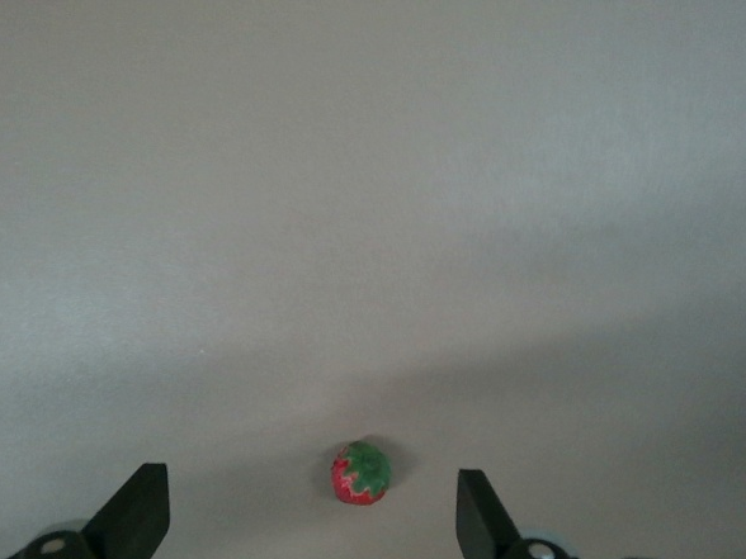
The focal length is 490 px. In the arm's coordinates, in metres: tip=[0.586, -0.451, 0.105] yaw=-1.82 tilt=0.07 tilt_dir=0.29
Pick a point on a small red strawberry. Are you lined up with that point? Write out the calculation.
Small red strawberry: at (363, 472)
Where the gripper would land: (332, 416)
Gap right in the picture ≈ 0.017 m
Gap up in the picture ≈ -0.022 m
Picture right, in the arm's axes = (cos(yaw), sin(yaw)) = (cos(-1.82), sin(-1.82)) = (-0.247, -0.969)
Picture up, in the arm's axes = (-sin(yaw), cos(yaw)) = (0.969, -0.247)
Move = gap right * picture right + gap up * picture up = 0.017 * (-0.247, -0.969) + (-0.022) * (0.969, -0.247) = (-0.026, -0.011) m
Goal = tip + move = (0.586, -0.451) + (-0.026, -0.011) = (0.560, -0.462) m
Distance to move = sqrt((-0.026)^2 + (-0.011)^2) = 0.028 m
Lined up (within 0.02 m)? 0.028 >= 0.02, so no
